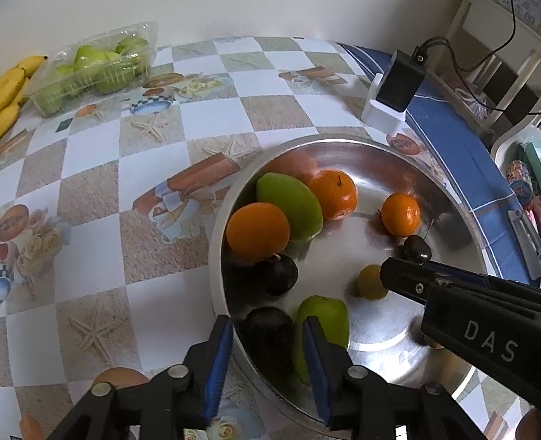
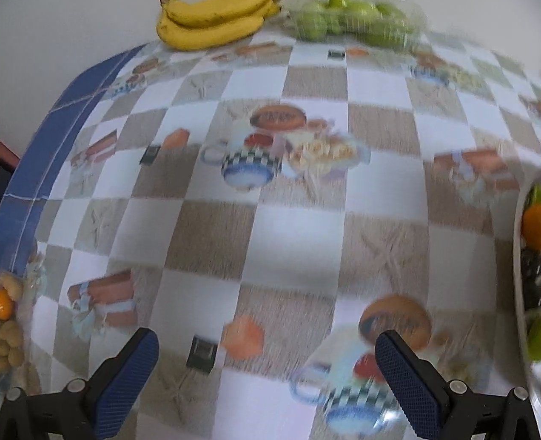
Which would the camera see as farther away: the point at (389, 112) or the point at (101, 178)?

point at (101, 178)

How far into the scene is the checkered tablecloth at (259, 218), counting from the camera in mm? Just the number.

199

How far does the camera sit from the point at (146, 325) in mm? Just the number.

178

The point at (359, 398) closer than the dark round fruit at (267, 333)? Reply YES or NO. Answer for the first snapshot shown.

YES

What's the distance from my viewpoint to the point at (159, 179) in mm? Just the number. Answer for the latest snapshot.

235

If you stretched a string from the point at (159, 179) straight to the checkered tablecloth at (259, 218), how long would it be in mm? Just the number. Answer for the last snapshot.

113

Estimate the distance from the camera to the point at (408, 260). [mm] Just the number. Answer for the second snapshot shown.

166

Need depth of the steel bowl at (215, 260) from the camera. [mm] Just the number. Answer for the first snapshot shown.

147

